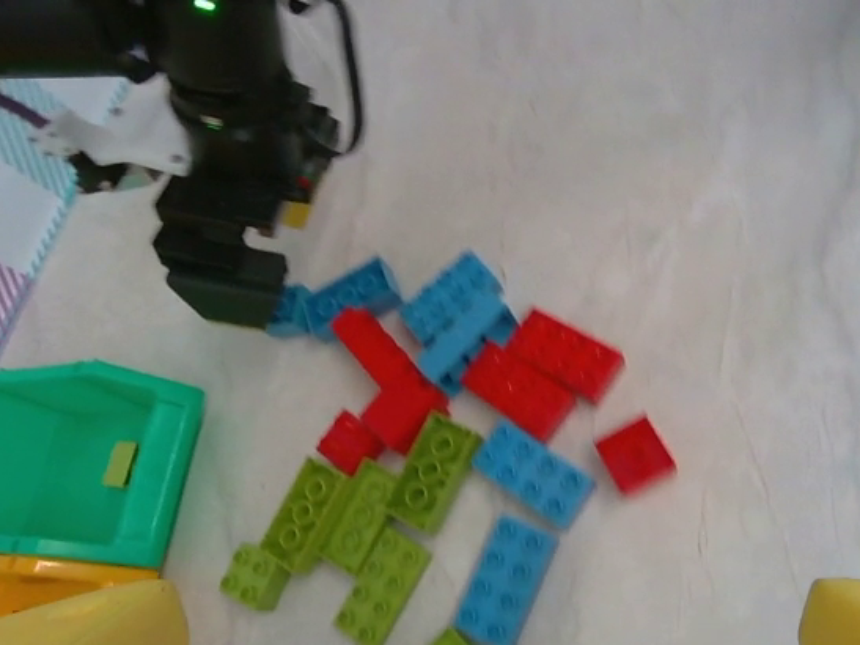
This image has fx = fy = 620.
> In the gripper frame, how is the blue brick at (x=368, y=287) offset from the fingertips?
Left: 81 mm, down: 56 mm, forward: 338 mm.
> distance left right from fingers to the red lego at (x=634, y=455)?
Right: 76 mm.
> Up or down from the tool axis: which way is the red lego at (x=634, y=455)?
Down.
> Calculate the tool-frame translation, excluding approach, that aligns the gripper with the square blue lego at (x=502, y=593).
Right: 7 mm, down: 166 mm.
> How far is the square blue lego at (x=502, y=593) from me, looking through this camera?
318 mm.
